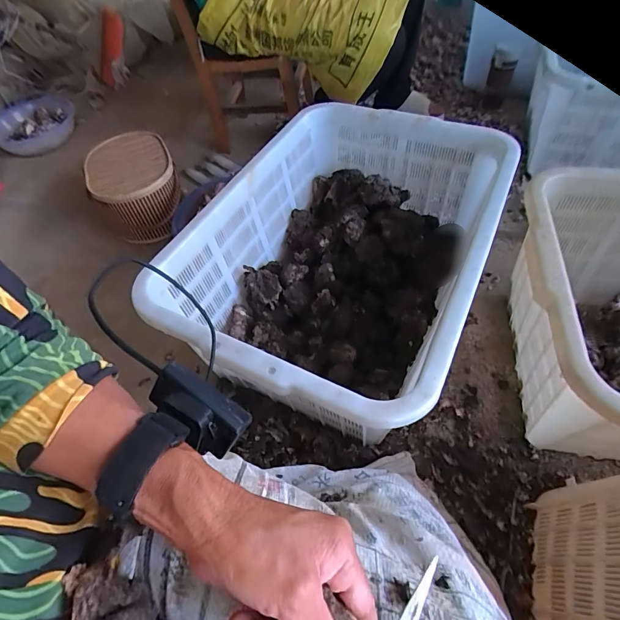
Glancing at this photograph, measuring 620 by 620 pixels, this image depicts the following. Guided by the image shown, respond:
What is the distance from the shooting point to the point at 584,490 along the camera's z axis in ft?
1.633

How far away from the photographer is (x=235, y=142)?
1247 mm

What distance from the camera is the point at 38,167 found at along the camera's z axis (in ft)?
4.153

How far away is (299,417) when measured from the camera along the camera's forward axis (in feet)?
2.200

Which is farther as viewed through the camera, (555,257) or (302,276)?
(302,276)

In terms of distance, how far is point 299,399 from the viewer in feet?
1.991

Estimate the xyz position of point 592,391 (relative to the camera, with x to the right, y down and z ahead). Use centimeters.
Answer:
(31.1, 8.9, 41.8)

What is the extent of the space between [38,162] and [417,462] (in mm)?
1460

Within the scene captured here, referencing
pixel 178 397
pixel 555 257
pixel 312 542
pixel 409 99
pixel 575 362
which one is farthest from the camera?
pixel 409 99

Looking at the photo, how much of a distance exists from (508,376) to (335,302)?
14.02 inches

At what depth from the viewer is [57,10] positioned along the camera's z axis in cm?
157.4

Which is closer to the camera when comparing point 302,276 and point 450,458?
point 450,458

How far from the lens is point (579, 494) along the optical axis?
1.649 feet

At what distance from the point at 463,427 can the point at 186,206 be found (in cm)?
85.0

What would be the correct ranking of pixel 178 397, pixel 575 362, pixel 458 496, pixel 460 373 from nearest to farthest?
pixel 178 397
pixel 575 362
pixel 458 496
pixel 460 373

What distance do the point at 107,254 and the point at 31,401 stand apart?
1.057 metres

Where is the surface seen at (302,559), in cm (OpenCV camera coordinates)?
(-0.4, 12.9, 19.7)

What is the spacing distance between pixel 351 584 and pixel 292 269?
24.54 inches

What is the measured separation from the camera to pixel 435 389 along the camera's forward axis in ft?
1.430

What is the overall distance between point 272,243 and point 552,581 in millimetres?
723

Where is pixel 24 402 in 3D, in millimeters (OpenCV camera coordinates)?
(-161, 52, 215)

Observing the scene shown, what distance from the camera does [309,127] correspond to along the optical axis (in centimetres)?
83.0

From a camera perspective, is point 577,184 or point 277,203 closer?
point 577,184
